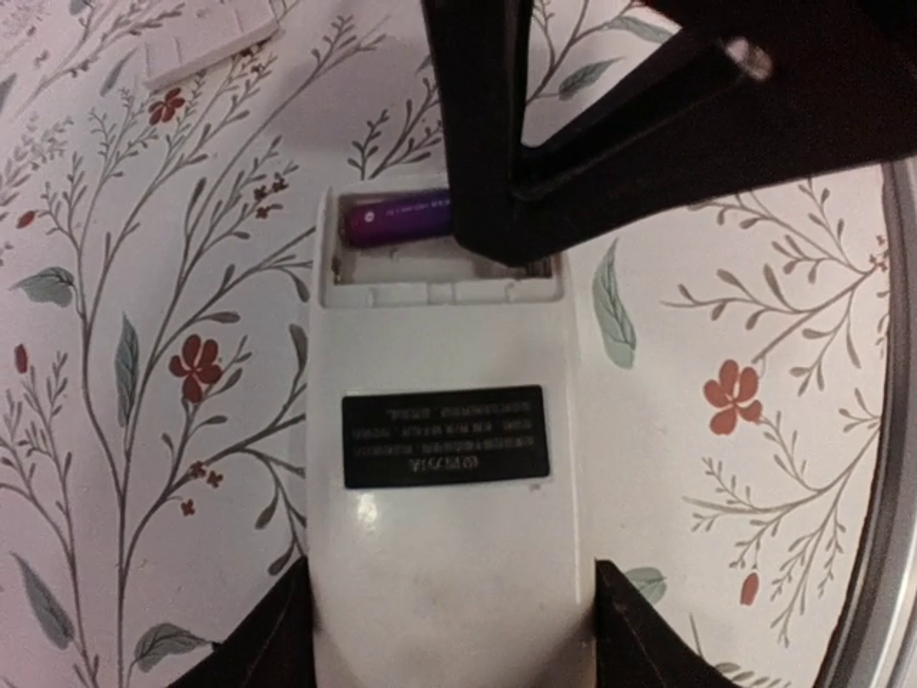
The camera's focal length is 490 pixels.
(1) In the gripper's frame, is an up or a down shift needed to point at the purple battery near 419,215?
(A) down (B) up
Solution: B
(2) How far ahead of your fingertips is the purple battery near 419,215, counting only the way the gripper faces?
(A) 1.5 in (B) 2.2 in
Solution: A
